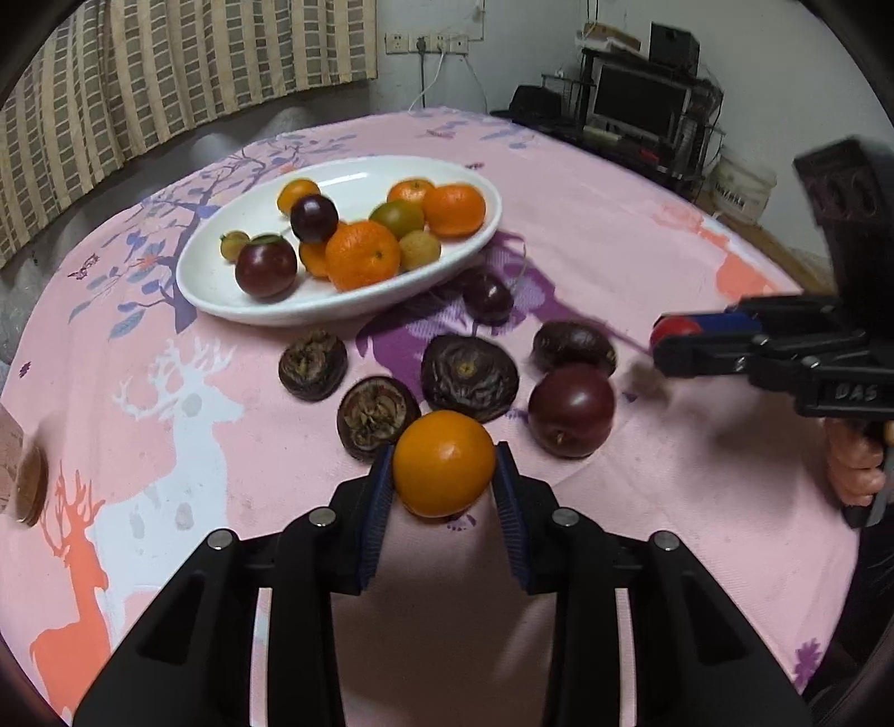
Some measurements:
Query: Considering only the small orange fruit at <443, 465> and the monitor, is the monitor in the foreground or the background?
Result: the background
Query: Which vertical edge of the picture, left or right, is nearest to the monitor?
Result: right
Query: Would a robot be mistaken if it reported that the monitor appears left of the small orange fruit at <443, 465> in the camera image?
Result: yes
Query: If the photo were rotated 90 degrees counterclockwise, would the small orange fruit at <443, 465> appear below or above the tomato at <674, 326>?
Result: below
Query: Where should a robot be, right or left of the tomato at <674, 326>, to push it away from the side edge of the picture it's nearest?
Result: right
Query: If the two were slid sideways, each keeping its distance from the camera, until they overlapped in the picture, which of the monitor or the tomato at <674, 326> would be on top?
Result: the tomato
